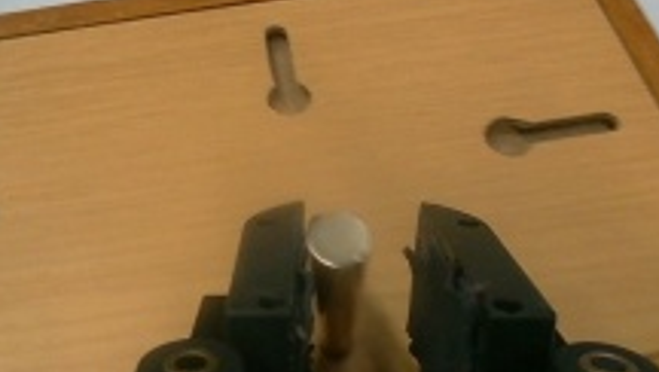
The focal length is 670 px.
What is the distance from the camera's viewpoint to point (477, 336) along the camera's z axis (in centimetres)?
7.3

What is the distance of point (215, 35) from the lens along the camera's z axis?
16.2cm

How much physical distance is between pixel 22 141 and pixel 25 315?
0.144 ft

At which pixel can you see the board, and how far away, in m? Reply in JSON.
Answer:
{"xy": [108, 153], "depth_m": 0.143}

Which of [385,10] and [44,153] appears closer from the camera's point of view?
[44,153]

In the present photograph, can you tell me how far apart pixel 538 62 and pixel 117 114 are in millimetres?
96

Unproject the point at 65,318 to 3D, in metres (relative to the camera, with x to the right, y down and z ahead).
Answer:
(-0.050, 0.025, 0.121)

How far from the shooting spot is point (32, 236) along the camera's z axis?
5.17 inches

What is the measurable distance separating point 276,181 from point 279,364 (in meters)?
0.069

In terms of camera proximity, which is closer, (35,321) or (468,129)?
(35,321)

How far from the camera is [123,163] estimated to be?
141mm

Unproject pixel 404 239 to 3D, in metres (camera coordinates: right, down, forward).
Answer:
(0.014, 0.010, 0.128)

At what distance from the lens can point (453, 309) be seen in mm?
80

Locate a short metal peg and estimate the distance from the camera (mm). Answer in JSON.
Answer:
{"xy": [340, 266], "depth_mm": 79}

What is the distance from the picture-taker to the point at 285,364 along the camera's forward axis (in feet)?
0.237

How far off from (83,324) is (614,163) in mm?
109

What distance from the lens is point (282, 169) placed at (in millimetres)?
139

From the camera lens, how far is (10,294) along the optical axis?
12.4 cm
